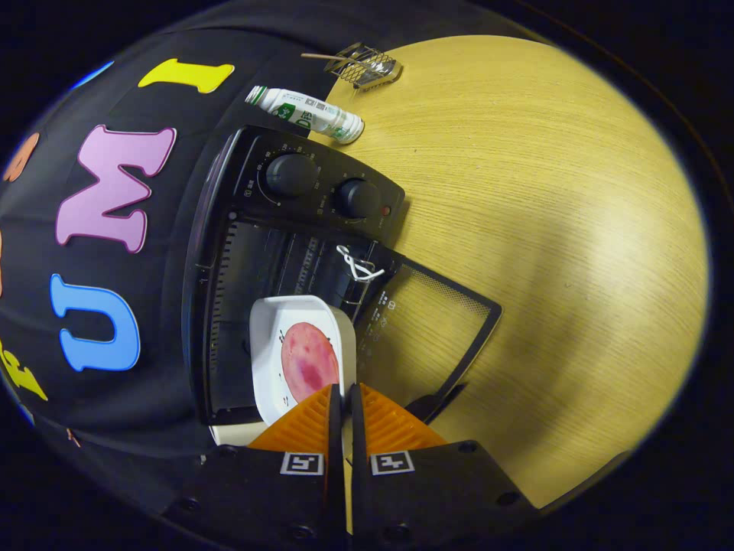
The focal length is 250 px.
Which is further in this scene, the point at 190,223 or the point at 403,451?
the point at 190,223

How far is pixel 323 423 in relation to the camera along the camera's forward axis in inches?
3.65

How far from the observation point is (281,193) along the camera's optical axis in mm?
153

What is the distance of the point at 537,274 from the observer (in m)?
0.174

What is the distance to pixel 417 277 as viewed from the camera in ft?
0.844

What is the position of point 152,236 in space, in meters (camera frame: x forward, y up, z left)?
(0.450, 0.123, 0.532)

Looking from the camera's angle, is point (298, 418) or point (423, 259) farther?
point (423, 259)

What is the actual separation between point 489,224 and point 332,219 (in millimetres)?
141

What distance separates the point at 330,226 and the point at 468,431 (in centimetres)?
25.8

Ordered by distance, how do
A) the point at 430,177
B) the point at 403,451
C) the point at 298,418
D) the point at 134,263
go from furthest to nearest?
the point at 134,263 → the point at 430,177 → the point at 298,418 → the point at 403,451

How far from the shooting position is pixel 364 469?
0.195 ft

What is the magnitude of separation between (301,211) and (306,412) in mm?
150

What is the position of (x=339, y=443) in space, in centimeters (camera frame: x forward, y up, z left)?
(7.7, -7.6, 0.9)

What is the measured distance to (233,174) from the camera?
0.133 meters

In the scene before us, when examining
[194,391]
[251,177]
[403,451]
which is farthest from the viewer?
[194,391]

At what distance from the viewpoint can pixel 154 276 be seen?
0.479m

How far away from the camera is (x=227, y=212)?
5.56 inches

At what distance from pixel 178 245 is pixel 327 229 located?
0.546 meters

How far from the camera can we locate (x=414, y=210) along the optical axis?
26.9 cm

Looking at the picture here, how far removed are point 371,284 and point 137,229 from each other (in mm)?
615

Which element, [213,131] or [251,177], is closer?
[251,177]

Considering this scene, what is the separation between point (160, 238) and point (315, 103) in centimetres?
51.5

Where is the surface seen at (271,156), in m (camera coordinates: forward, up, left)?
(0.144, 0.094, 0.063)
